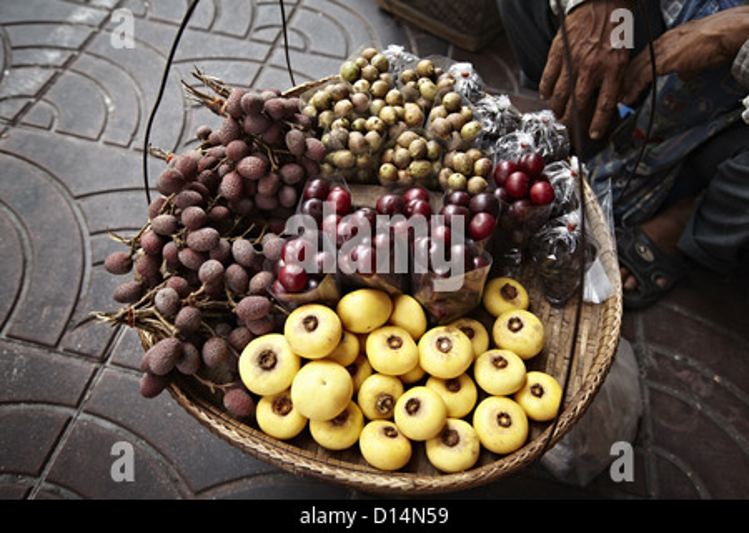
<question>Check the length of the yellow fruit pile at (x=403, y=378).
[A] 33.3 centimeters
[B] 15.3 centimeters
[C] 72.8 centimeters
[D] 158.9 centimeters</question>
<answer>A</answer>
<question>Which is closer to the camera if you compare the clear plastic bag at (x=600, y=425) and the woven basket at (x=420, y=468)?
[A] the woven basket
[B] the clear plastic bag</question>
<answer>A</answer>
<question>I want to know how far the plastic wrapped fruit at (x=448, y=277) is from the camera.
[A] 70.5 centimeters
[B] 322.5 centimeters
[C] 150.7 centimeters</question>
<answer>A</answer>
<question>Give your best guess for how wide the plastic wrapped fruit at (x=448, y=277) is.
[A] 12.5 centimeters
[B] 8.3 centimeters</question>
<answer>B</answer>
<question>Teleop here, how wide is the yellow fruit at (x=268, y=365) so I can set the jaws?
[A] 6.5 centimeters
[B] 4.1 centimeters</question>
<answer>A</answer>
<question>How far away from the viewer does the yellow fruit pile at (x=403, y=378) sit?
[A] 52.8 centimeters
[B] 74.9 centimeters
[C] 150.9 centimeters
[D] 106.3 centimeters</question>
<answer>B</answer>
